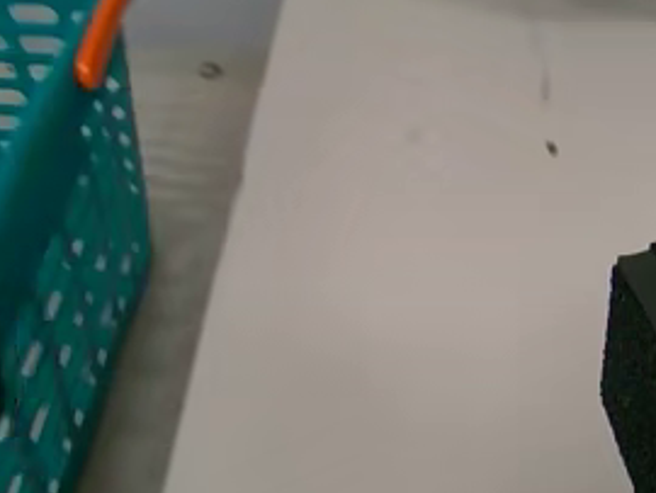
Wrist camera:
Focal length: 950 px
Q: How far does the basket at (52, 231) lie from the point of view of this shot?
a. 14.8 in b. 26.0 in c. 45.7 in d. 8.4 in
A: a
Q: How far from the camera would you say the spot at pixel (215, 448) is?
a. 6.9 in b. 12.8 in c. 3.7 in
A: b
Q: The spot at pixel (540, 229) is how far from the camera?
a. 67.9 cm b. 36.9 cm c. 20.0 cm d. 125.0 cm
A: b
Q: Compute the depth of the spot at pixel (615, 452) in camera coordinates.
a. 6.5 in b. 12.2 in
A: b
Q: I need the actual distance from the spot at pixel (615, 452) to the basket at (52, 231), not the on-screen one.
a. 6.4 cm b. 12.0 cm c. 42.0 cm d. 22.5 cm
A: d
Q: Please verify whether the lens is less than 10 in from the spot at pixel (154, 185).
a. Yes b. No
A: b
